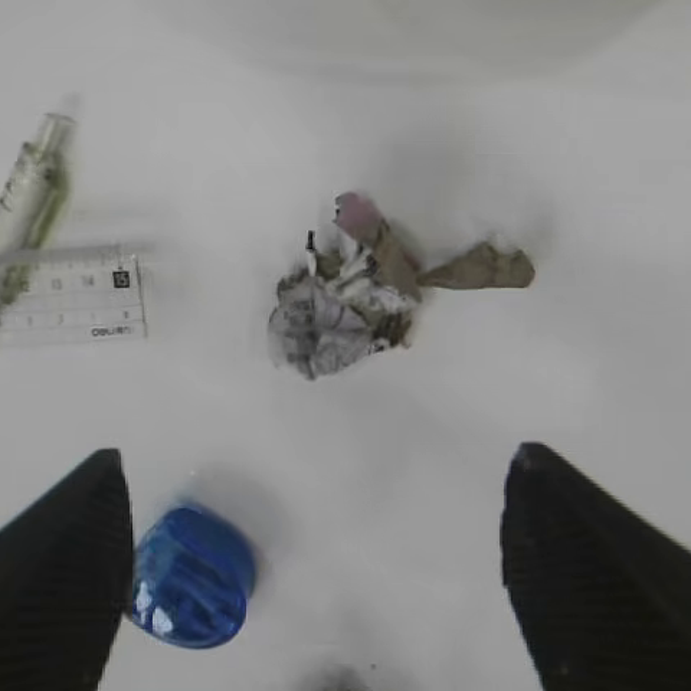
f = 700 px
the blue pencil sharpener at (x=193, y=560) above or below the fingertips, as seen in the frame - Below.
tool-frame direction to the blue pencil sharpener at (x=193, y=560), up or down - Down.
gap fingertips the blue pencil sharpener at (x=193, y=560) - 0.12 m.
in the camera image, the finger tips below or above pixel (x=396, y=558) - Above.
